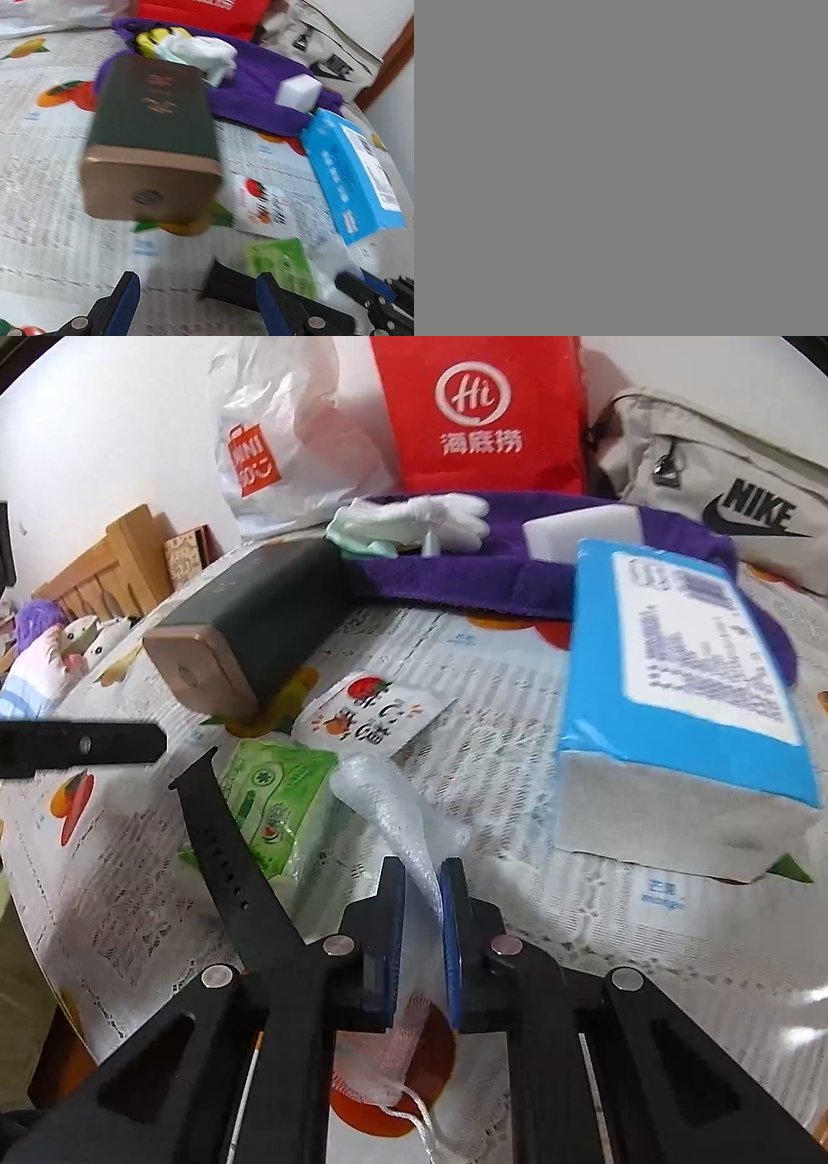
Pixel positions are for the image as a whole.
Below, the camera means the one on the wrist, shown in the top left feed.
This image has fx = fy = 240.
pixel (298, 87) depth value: 10.9 inches
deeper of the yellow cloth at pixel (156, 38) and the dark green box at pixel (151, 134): the yellow cloth
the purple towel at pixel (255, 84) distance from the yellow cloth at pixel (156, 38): 6.4 inches
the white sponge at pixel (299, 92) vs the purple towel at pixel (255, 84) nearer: the white sponge
